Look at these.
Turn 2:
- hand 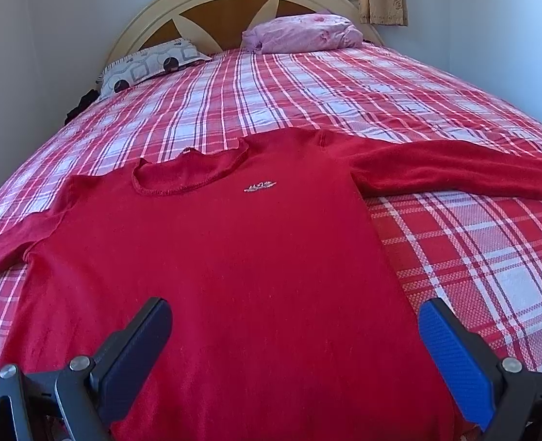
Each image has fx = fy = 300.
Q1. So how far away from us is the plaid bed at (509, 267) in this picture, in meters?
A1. ~0.182 metres

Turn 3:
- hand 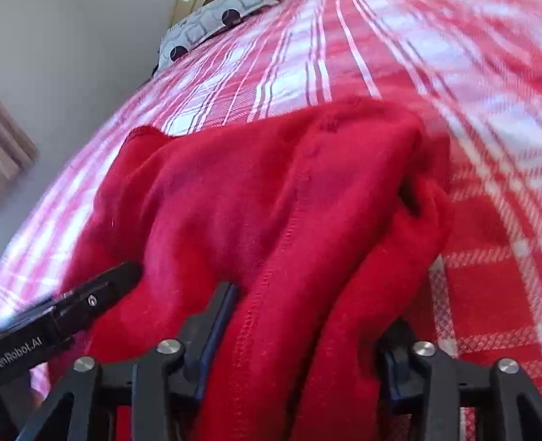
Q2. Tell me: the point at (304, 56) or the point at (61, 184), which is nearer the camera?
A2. the point at (304, 56)

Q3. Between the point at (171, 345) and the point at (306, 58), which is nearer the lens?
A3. the point at (171, 345)

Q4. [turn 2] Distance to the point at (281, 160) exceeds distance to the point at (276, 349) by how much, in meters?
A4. ~0.181 metres

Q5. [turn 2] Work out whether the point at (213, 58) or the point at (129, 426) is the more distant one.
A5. the point at (213, 58)

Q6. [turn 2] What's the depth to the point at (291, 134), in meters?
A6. ~0.390 metres

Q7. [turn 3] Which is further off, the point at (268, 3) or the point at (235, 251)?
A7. the point at (268, 3)

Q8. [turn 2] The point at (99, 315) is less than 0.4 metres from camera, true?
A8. yes

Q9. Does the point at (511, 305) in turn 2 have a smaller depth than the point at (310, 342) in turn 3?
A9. no

